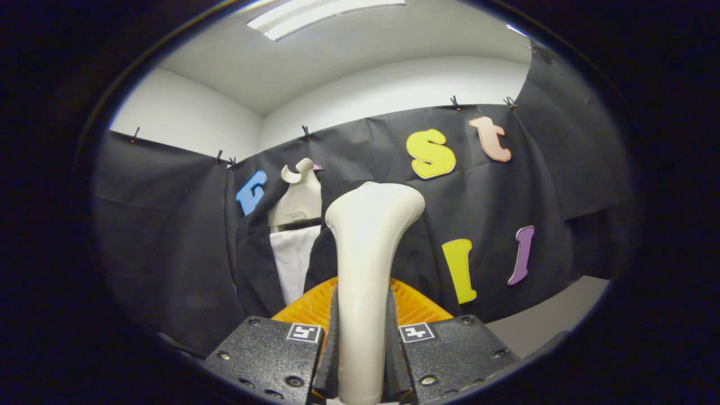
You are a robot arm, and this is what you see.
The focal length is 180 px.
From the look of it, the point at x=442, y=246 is 59.2cm from the camera.
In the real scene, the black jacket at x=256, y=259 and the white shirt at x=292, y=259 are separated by 7.1cm, point to point.
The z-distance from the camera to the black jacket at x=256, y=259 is 25.3cm.
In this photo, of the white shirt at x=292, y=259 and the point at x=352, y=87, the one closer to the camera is the white shirt at x=292, y=259.
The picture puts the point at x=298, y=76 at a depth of 115.4cm.
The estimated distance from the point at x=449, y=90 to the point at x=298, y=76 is 131.1cm.
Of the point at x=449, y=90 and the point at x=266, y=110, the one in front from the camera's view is the point at x=449, y=90.
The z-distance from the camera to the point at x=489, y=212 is 57.7cm.
